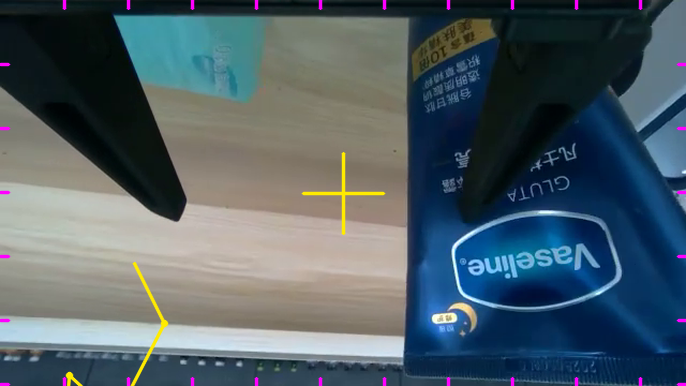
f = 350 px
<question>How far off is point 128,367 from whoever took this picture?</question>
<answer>It's roughly 63.6 inches from the lens.</answer>
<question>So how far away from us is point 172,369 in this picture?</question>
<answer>About 65.2 inches from the camera.</answer>
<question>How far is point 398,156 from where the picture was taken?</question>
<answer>I'd estimate 12.2 inches.</answer>
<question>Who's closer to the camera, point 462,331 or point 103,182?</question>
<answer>It's point 462,331.</answer>
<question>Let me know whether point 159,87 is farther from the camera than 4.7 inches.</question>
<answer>Yes</answer>
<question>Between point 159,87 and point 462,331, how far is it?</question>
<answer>approx 9.8 inches</answer>
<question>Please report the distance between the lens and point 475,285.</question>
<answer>Somewhere near 4.5 inches.</answer>
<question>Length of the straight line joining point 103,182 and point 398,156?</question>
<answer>My estimate is 12.1 inches.</answer>
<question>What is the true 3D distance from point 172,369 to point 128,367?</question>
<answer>About 7.6 inches apart.</answer>
